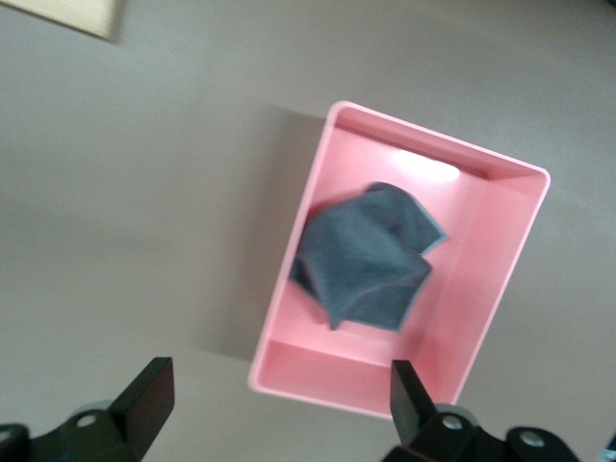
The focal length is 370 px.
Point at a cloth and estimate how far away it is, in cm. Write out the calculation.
Position in the image: (360, 264)
Opposite edges: (330, 320), (399, 188)
Apparent span = sqrt((399 - 330)^2 + (320 - 188)^2) = 149 px
Physical span ≈ 18.5 cm
Depth = focal length * physical span / apparent span = 370 * 18.5 / 149 = 45.9 cm
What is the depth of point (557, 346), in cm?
54.3
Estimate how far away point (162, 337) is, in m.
0.498
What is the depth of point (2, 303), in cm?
47.2
